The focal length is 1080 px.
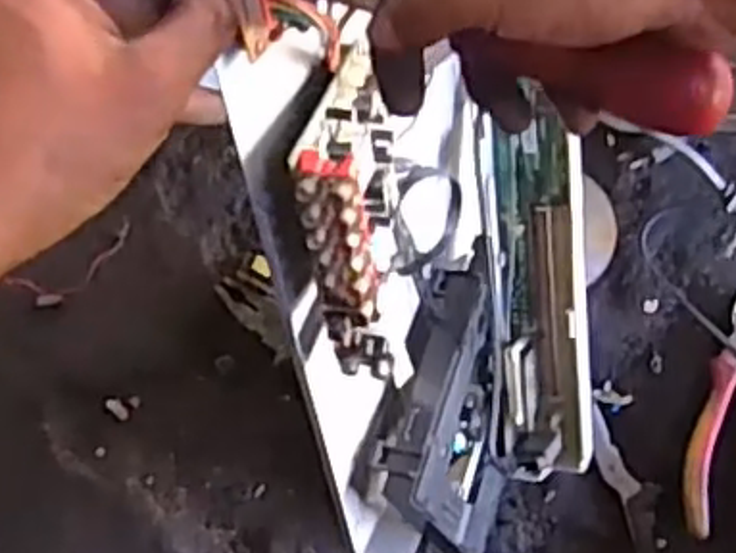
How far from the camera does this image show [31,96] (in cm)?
33.6

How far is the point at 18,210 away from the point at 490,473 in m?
0.443

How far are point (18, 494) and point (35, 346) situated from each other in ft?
0.334

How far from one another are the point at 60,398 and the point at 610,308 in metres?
0.398

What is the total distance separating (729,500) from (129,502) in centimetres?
40.8

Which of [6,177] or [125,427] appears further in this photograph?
[125,427]

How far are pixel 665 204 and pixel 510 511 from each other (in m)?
0.255

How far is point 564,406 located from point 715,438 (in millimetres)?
109

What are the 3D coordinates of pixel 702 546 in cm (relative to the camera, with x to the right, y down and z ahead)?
(22.1, 17.8, 71.2)

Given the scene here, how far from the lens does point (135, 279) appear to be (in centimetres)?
83.7

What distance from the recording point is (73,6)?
1.132ft

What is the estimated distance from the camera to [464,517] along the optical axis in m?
0.696

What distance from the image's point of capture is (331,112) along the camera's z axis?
46.7 centimetres

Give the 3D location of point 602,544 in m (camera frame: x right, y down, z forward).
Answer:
(0.161, 0.182, 0.744)

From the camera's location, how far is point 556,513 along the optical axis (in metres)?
0.747

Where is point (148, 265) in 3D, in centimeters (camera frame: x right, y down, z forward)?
(-16.1, -1.0, 83.9)

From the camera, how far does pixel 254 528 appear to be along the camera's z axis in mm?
774

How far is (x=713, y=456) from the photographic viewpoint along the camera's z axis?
71.7cm

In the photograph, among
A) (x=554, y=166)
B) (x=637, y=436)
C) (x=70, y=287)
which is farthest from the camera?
(x=70, y=287)

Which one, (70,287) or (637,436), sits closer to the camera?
(637,436)

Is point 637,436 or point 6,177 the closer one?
point 6,177

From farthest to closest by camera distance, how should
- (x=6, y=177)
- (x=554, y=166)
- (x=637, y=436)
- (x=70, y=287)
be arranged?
(x=70, y=287) → (x=637, y=436) → (x=554, y=166) → (x=6, y=177)

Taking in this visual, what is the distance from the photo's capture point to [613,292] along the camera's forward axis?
0.790 metres
